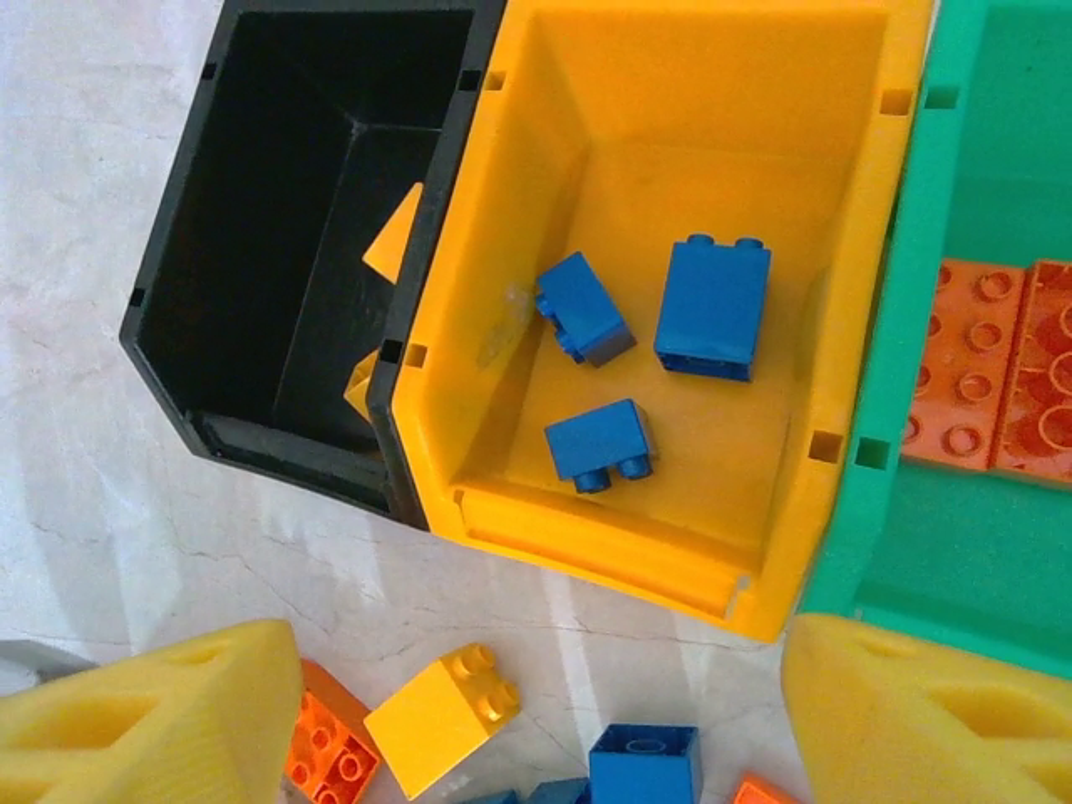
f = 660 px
> Were this image turned on its side counterclockwise, would the orange lego @ (950, 427) be shown below or above the small blue brick @ (605, 439)?
Above.
> Pushing the orange lego @ (950, 427) from its left side in the image, would it travel toward the middle or the edge of the photo?
The edge.
